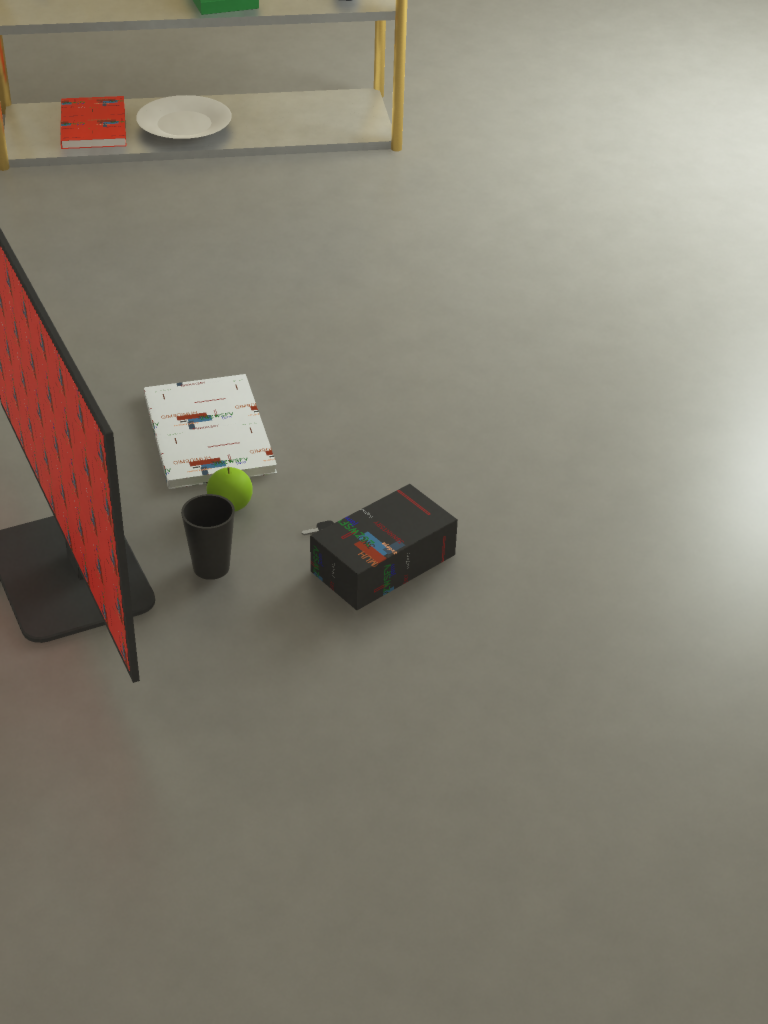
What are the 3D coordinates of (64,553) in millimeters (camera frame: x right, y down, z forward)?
(-414, 54, 2043)

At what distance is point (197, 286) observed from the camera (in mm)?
2557

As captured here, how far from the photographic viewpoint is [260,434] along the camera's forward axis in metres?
2.24

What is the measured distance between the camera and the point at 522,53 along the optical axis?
10.725ft

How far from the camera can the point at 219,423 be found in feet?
7.39

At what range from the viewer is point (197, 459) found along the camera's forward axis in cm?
219.0

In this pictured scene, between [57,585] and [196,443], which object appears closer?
[57,585]

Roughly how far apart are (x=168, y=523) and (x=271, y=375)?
36.5 cm

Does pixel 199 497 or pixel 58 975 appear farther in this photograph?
pixel 199 497

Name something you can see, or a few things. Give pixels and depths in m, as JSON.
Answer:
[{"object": "monitor", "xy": [68, 484], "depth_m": 1.830}, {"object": "box", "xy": [383, 546], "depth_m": 1.990}]

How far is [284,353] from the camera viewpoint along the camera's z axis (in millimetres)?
2419

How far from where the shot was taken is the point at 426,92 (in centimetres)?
311.9

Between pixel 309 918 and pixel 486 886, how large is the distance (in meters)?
0.19

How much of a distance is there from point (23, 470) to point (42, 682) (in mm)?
411

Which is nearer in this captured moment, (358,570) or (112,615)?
(112,615)

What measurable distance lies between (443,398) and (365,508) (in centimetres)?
35.5

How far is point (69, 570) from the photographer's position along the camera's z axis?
6.623 feet

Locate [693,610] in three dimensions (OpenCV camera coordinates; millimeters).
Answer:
(394, 125, 2007)
